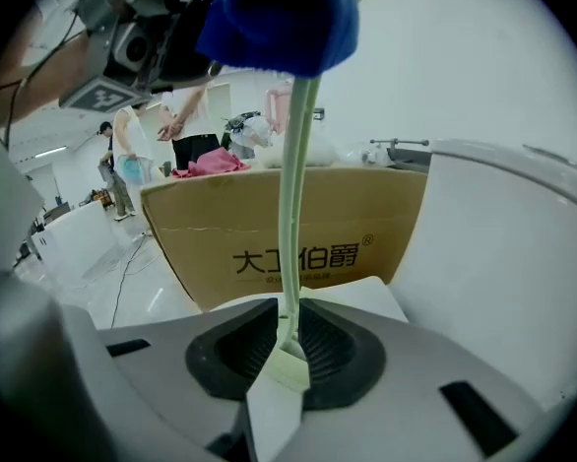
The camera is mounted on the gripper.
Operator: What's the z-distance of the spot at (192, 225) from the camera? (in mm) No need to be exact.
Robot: 340 millimeters
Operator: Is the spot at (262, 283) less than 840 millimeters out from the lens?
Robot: yes
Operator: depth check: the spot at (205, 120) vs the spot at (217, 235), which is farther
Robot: the spot at (205, 120)
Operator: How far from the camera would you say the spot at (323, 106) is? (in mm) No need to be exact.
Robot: 1275 millimeters
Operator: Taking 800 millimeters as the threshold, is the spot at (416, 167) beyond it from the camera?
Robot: no
